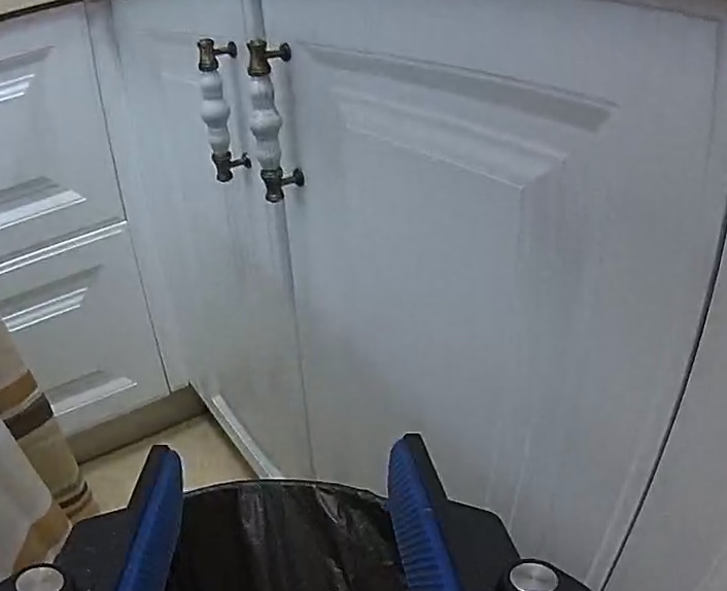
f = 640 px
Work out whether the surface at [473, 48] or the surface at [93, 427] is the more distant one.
the surface at [93, 427]

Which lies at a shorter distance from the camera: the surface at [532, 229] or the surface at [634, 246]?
the surface at [634, 246]

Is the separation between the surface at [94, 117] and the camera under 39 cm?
no

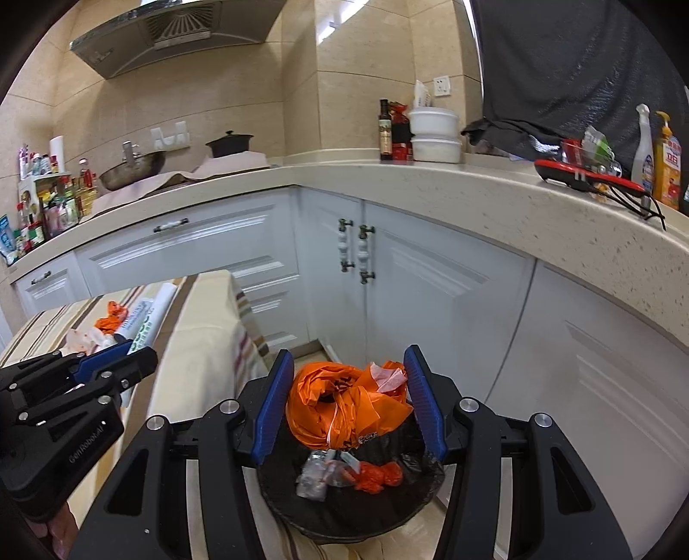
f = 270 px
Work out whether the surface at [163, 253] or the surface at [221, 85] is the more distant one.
the surface at [221, 85]

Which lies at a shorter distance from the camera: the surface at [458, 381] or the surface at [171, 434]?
the surface at [171, 434]

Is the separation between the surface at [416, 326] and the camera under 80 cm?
yes

